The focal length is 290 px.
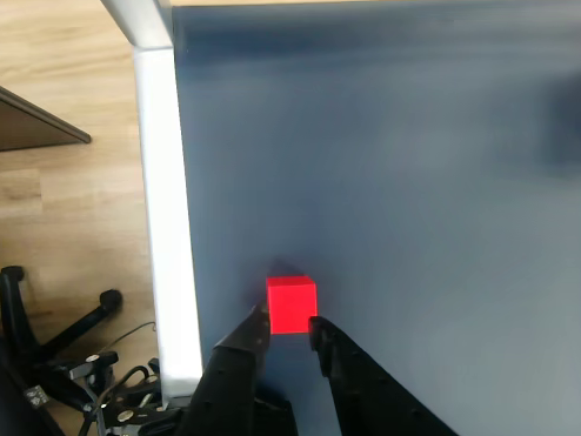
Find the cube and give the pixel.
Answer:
(289, 306)

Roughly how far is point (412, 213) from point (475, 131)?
0.241 ft

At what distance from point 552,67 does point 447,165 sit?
105 millimetres

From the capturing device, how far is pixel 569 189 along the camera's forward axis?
22.9 centimetres

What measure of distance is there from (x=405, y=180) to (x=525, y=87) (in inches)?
4.28

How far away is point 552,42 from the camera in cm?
23.3

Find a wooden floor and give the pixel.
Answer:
(20,187)

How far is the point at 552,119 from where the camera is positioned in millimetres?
230

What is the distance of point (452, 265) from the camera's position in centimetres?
21.7

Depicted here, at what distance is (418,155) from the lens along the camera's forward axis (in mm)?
218

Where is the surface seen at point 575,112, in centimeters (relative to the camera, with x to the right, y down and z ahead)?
(20.2, -7.5, 23.2)

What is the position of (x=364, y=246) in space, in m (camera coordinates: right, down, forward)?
(0.051, 0.021, 0.211)

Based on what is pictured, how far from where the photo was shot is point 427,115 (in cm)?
22.0

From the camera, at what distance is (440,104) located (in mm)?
222

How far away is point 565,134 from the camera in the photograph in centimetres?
23.1

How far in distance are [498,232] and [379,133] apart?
0.358ft
